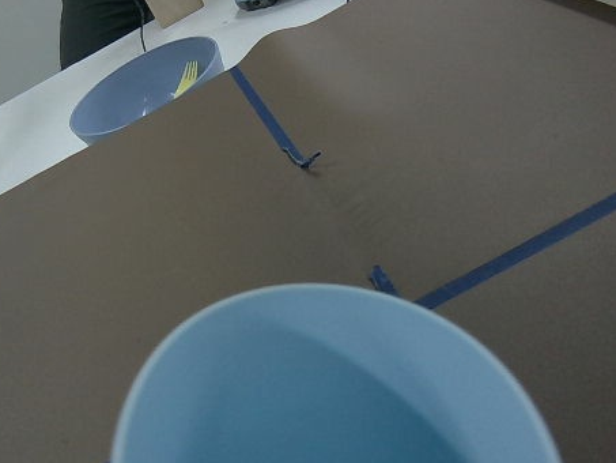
Could you check which is nearer to the camera, pixel (82, 18) or pixel (371, 153)? Reply in plain English.
It's pixel (371, 153).
I want the one farther from the camera, pixel (72, 288) or pixel (541, 264). Reply in plain English.
Pixel (72, 288) sits farther back.
What is the depth value of pixel (554, 23)? I need it in centimeters. Reply in plain English.
It's roughly 47.0 cm from the lens.
Give me the direct distance from pixel (371, 153) to pixel (82, 18). I need it in centimeters. Reply in plain English.
approx 110.5 cm
